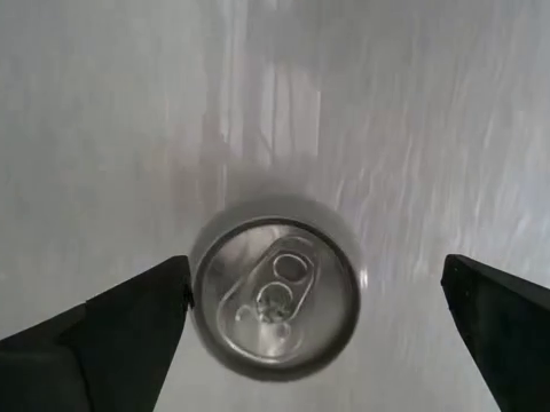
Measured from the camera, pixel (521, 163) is 9 inches away.
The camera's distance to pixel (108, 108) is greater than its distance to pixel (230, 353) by 5 inches.
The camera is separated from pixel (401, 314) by 9 inches.
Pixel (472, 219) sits 9 inches from the camera.
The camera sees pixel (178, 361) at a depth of 10 inches.
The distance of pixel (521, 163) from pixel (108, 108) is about 10 inches.
